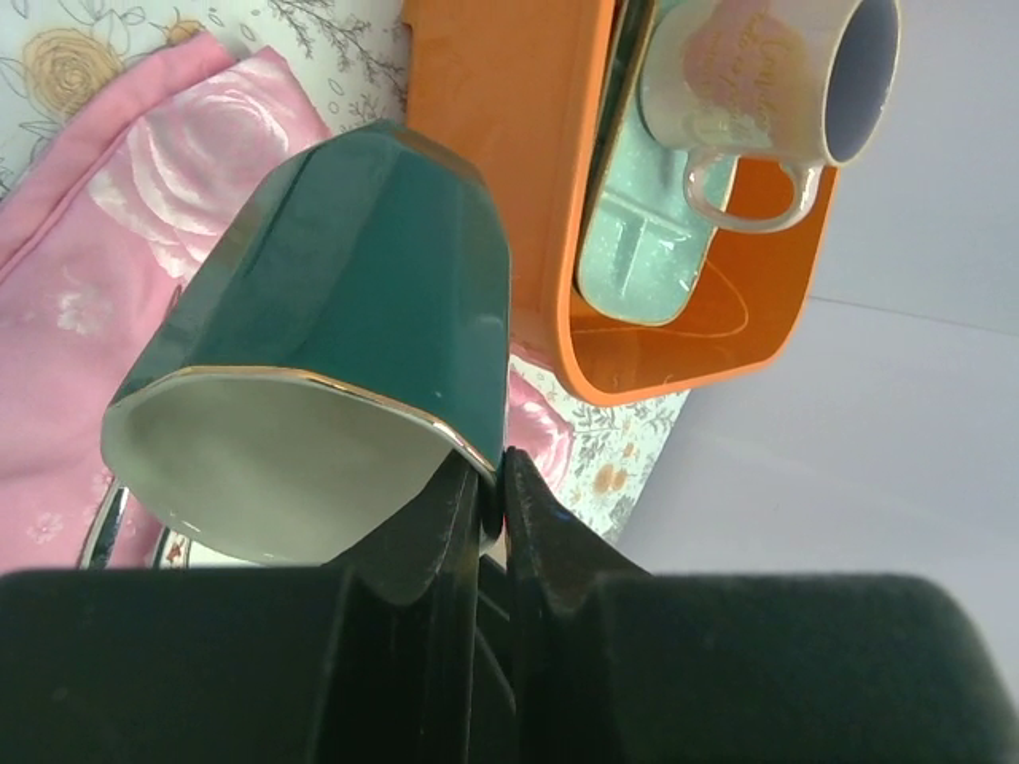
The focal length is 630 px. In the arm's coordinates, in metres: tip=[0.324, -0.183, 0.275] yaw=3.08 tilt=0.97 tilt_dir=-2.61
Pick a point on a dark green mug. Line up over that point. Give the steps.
Dark green mug: pixel (330, 354)
Going straight down, the gripper lands at: (353, 404)
Error right in the picture ≈ -0.032 m
Error up in the picture ≈ 0.033 m
Picture right, in the arm's axes = (cos(yaw), sin(yaw)) = (cos(3.08), sin(3.08)) = (-0.998, 0.062)
Picture up, in the arm's axes = (-sin(yaw), cos(yaw)) = (-0.062, -0.998)
Move = error right × picture right + error up × picture up = -0.032 × (-0.998, 0.062) + 0.033 × (-0.062, -0.998) = (0.030, -0.035) m
New position = tip + move = (0.324, -0.183) + (0.030, -0.035) = (0.354, -0.218) m
Length of the move = √(0.030² + (-0.035)²) = 0.046 m
Lined up before the move (within 0.02 m)? 0.046 ≥ 0.02, so no
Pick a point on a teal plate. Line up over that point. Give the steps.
Teal plate: pixel (645, 245)
Going straight down, the gripper lands at: (353, 404)
Error right in the picture ≈ 0.297 m
Error up in the picture ≈ 0.000 m
Picture right, in the arm's axes = (cos(yaw), sin(yaw)) = (cos(3.08), sin(3.08)) = (-0.998, 0.062)
Picture up, in the arm's axes = (-sin(yaw), cos(yaw)) = (-0.062, -0.998)
Move = error right × picture right + error up × picture up = 0.297 × (-0.998, 0.062) + 0.000 × (-0.062, -0.998) = (-0.296, 0.018) m
New position = tip + move = (0.324, -0.183) + (-0.296, 0.018) = (0.028, -0.165) m
Length of the move = √((-0.296)² + 0.018²) = 0.297 m
Lined up before the move (within 0.02 m)? 0.297 ≥ 0.02, so no
